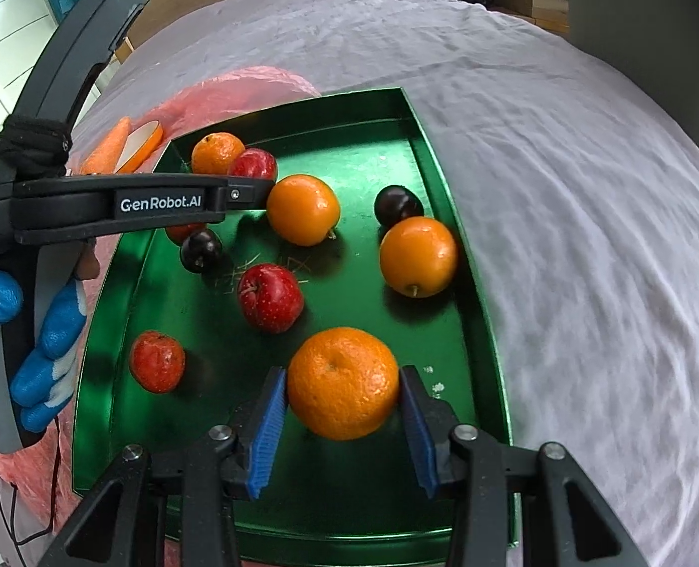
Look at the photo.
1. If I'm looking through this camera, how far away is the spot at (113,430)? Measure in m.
0.137
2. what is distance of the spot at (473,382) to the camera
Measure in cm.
12.5
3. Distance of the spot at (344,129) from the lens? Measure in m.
0.239
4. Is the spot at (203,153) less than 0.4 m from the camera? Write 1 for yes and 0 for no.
1
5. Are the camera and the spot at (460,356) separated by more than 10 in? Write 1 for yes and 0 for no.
0
